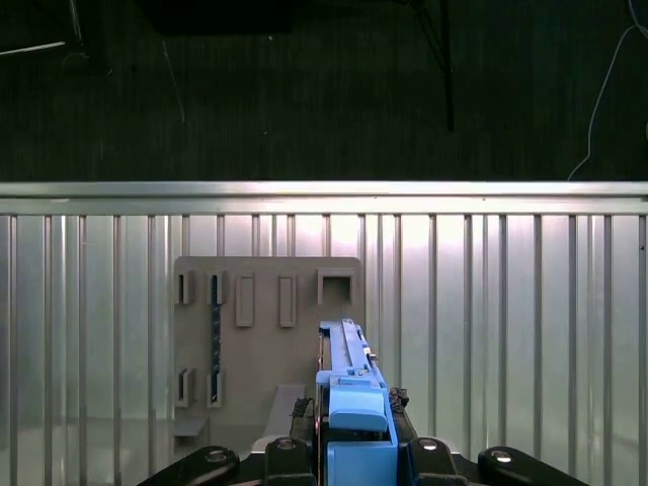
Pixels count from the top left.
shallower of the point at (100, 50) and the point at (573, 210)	the point at (573, 210)
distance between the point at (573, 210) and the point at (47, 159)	147 cm
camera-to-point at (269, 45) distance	128 cm
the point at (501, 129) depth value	127 cm
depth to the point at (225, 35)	128 cm
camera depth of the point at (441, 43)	124 cm
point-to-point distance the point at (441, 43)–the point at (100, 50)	110 cm
